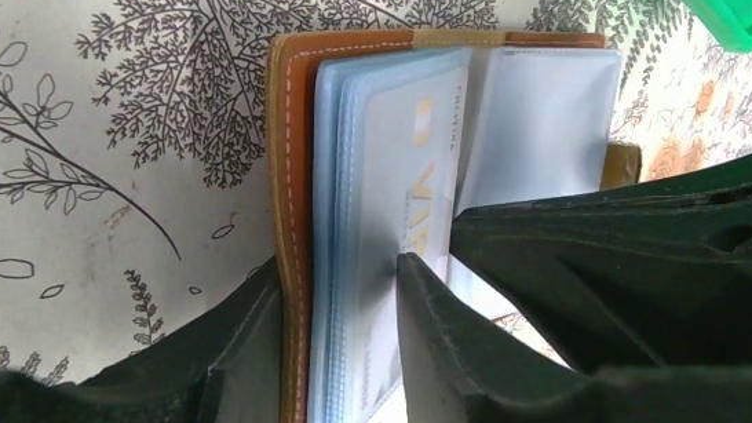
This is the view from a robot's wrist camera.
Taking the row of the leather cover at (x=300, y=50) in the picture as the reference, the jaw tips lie below it.
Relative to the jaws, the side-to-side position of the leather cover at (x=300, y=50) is 0.3 inches to the left.
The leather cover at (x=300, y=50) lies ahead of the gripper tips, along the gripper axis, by 0.4 inches.
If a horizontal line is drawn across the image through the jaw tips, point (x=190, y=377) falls below it.
